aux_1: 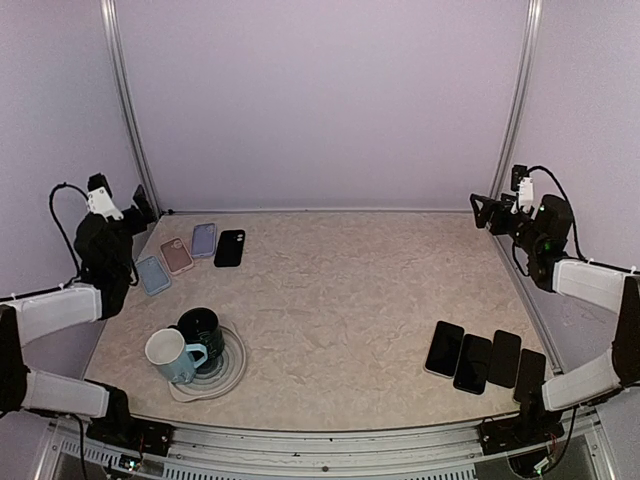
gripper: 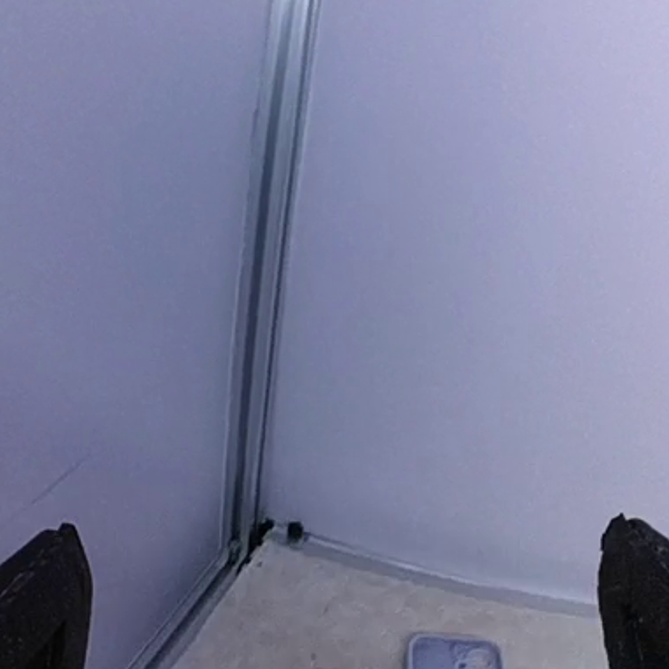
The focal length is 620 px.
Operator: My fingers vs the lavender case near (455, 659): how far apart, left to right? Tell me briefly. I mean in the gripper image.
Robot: Best guess: 0.094 m to the right.
